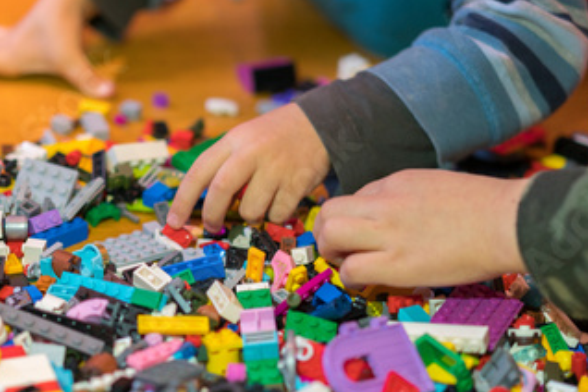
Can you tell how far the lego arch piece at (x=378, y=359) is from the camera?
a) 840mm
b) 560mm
b
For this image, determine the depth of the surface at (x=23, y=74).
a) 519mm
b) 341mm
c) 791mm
c
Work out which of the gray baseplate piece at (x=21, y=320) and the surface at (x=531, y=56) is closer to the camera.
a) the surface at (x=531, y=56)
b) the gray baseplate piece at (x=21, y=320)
b
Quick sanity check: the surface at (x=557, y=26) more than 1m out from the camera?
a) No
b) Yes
a
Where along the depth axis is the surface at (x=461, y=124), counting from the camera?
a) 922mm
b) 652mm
b
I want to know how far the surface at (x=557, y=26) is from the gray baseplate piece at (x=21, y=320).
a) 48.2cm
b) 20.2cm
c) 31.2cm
c
